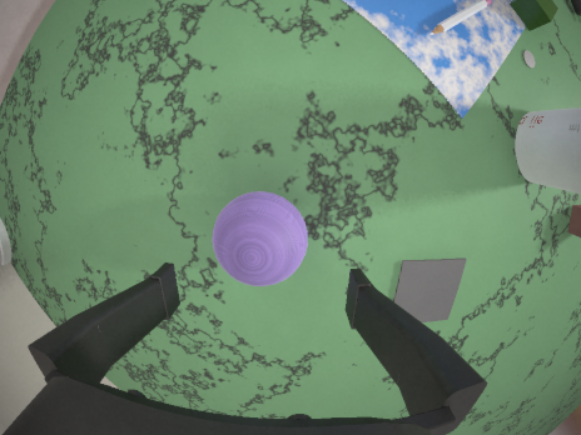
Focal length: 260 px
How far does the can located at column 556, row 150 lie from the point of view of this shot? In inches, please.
approximately 5.1 inches
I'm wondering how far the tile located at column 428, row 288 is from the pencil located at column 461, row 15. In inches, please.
approximately 10.1 inches
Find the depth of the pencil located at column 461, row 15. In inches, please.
approximately 5.9 inches
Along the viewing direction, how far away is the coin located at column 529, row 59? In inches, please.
approximately 6.2 inches
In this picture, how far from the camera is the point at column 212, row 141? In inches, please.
approximately 7.9 inches
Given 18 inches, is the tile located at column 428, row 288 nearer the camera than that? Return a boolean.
true
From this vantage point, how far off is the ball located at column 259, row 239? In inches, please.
approximately 5.9 inches
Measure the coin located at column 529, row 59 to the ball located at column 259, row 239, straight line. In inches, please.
approximately 12.7 inches
